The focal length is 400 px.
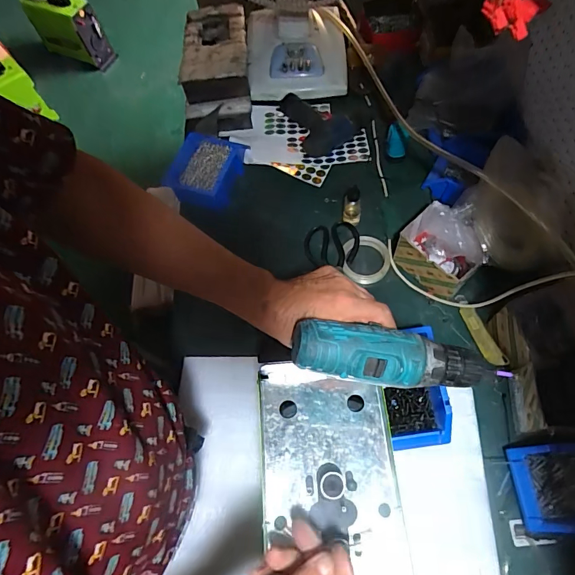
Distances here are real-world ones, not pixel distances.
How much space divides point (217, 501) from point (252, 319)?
0.372 metres

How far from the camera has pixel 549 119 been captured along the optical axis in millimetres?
717

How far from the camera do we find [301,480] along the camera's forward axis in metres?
0.416

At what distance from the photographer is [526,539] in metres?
0.570

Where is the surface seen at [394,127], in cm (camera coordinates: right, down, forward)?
(22.7, -33.0, 82.3)

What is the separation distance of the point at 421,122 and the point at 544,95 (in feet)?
0.776

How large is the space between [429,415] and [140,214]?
0.531m

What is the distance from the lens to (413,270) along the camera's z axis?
0.744 m

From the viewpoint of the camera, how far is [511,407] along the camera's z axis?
0.647 metres

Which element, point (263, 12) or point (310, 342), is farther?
point (263, 12)

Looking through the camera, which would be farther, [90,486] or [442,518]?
[442,518]

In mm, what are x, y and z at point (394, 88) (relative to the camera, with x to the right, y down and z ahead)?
(274, -498, 997)

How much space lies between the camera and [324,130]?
3.050 ft

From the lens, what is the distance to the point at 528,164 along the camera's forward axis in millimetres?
711

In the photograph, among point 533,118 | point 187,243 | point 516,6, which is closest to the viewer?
point 516,6

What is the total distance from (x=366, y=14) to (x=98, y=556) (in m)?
1.215

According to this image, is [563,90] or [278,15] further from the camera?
[278,15]

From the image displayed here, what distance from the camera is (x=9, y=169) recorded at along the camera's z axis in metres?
0.311

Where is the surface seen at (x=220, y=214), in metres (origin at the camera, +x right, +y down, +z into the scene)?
(-0.126, -0.144, 0.822)

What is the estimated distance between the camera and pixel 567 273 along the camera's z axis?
0.460m

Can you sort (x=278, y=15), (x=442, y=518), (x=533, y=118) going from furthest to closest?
(x=278, y=15) > (x=533, y=118) > (x=442, y=518)

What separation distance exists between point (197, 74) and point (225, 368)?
0.628 m

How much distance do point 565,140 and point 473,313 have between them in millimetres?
351
